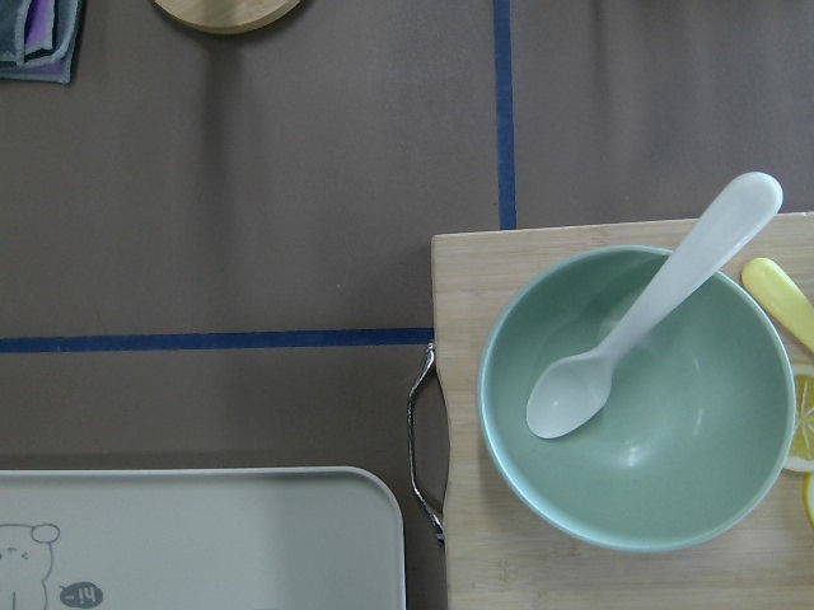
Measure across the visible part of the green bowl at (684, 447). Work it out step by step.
Physical size ≈ 13.4 cm
Edge pixels: (636, 247), (636, 550)
Apparent size = 550 - 247 = 303 px
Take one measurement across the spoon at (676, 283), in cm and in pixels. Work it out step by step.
Physical size ≈ 15.9 cm
Edge pixels: (531, 431), (776, 183)
Apparent size = √((776 - 531)² + (431 - 183)²) = 349 px
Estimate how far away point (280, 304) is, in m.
0.37
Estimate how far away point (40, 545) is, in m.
0.37
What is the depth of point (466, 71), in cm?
36.8
